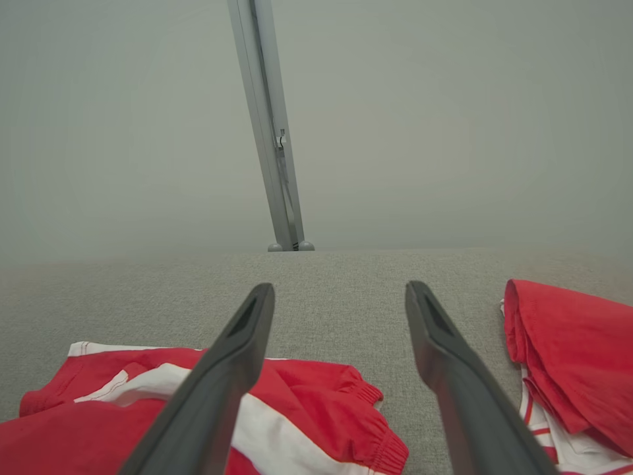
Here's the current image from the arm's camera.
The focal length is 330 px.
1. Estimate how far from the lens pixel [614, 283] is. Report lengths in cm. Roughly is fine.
36 cm
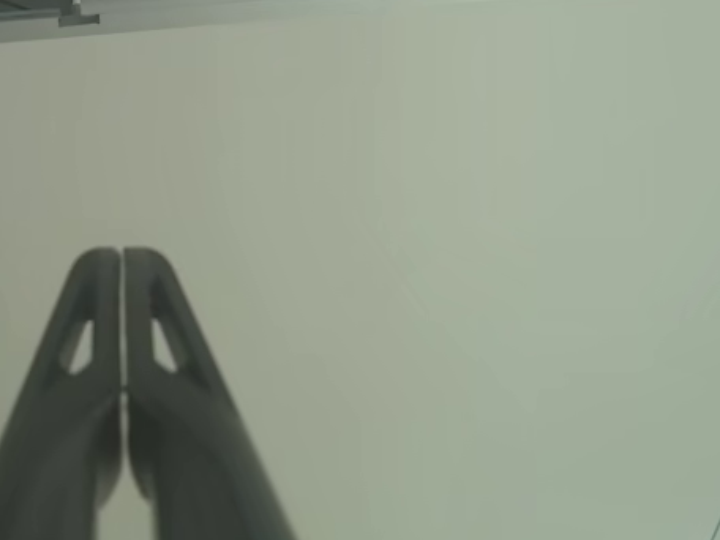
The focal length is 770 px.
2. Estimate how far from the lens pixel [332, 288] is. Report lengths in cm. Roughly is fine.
83 cm
